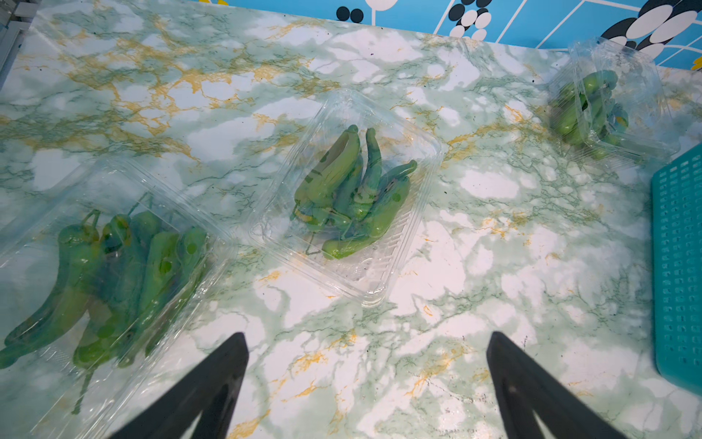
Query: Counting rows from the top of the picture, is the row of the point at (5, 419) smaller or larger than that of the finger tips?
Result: Larger.
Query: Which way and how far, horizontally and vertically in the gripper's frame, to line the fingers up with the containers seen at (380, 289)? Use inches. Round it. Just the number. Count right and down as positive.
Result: (1, 4)
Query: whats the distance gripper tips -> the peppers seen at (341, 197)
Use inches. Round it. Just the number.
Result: 7
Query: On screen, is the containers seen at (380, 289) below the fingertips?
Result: No.
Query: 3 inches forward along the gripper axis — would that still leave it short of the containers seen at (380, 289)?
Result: Yes.
